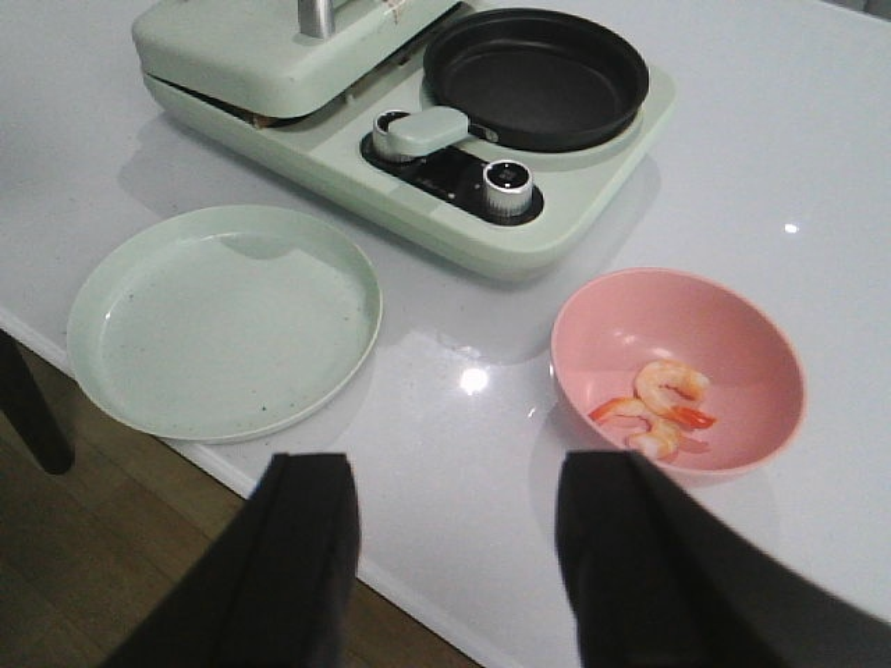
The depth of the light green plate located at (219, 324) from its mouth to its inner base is 1.6 centimeters.
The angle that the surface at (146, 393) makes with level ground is 1°.
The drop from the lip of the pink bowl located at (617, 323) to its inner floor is 4.9 centimeters.
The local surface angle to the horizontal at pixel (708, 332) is 61°.
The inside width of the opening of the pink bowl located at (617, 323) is 12.5 centimeters.
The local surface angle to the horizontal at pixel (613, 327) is 58°.
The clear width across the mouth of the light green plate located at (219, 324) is 17.7 centimeters.
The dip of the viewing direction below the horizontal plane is 52°.
